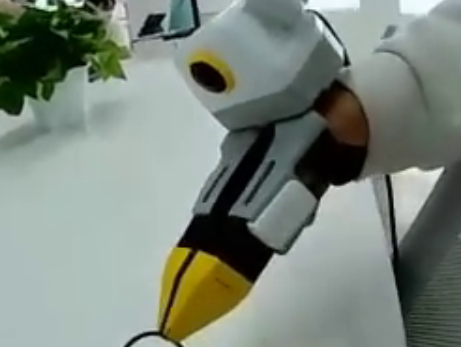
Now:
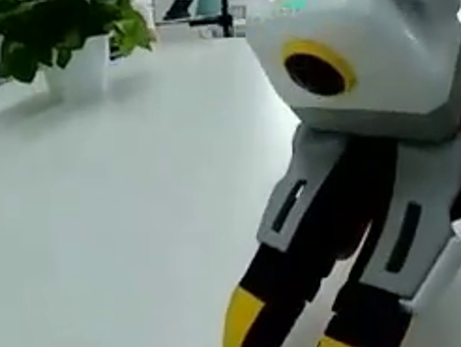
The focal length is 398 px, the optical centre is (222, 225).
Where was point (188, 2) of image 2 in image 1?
[161, 17]
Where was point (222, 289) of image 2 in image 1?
hidden
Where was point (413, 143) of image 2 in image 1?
moved
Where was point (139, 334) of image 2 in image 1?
[129, 324]
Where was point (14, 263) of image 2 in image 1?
[26, 278]
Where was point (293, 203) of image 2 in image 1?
moved
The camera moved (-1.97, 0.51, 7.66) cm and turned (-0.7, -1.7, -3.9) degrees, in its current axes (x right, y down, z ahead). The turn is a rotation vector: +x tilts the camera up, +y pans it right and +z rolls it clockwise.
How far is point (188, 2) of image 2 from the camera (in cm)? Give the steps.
In image 1: (161, 17)
Lens distortion: too large to triangulate
Estimated depth ≈ 195.4 cm
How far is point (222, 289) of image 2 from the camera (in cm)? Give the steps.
In image 1: hidden, so can't triangulate
Estimated depth ≈ 24.3 cm
